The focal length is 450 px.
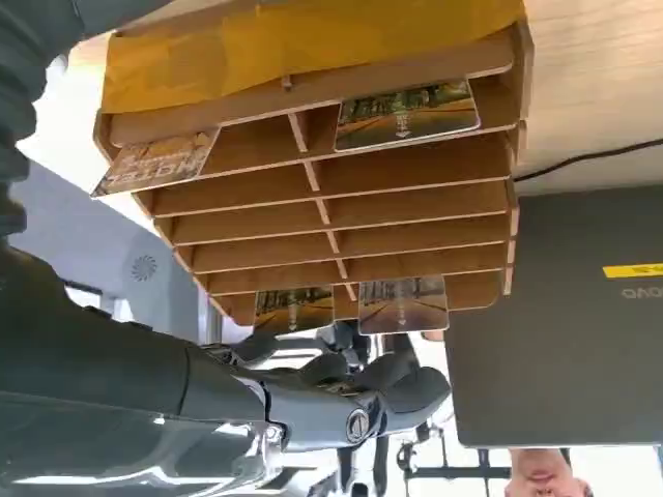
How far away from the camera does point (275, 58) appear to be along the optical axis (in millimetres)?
216

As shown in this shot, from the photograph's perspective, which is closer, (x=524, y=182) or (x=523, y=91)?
(x=523, y=91)

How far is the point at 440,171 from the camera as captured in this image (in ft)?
0.773

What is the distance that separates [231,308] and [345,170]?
15.3 centimetres

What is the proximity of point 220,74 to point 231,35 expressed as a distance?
0.072 ft

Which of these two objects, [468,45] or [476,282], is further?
[476,282]

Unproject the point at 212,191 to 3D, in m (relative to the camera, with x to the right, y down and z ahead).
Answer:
(-0.070, -0.034, 0.263)

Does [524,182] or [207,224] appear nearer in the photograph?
[207,224]

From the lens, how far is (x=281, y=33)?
0.717 ft

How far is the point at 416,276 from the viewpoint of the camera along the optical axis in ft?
0.952

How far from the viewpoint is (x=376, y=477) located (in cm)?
192.1

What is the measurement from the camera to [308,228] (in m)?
0.264

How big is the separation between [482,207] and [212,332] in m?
1.915

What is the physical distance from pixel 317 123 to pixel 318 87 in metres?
0.029

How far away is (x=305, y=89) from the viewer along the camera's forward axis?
8.23 inches

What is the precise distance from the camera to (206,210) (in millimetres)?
260

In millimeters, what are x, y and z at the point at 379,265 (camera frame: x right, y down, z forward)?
(32, 11, 297)
